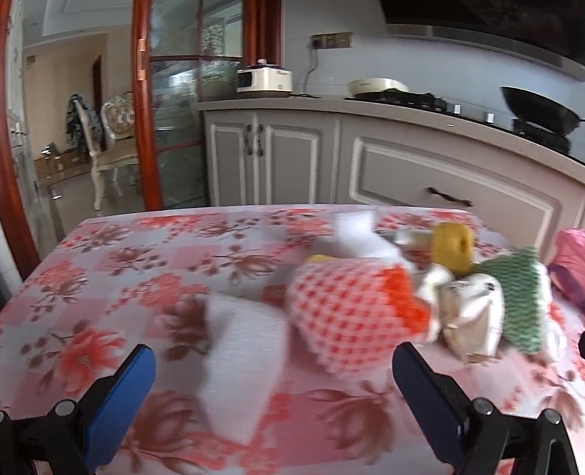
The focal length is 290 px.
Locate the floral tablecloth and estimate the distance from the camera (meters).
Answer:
(98, 286), 0.282 meters

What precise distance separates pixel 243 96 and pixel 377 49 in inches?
28.20

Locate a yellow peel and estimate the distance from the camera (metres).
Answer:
(454, 249), 0.313 metres

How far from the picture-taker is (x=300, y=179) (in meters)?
1.04

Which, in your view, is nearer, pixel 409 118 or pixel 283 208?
pixel 283 208

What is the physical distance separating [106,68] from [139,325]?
17.513 ft

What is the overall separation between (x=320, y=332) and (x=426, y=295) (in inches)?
4.15

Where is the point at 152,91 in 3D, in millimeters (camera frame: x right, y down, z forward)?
(-683, -757, 1199)

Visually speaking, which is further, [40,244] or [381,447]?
[40,244]

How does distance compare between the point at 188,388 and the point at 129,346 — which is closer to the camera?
the point at 188,388

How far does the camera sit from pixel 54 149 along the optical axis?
384.5 cm

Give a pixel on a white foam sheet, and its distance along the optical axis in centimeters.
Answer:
(240, 370), 14.5 centimeters

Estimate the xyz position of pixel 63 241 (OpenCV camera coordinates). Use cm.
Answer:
(-39.1, -0.4, 38.2)

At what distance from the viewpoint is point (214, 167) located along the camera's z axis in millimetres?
1377

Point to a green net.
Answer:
(514, 300)

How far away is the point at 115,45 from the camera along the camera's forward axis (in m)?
3.32

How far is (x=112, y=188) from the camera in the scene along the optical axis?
278.4cm

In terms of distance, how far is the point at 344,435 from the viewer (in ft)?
0.51

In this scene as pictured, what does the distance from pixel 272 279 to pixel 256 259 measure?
1.71 inches

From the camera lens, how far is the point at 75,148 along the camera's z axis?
80.05 inches

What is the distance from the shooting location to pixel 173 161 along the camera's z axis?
4.769 ft
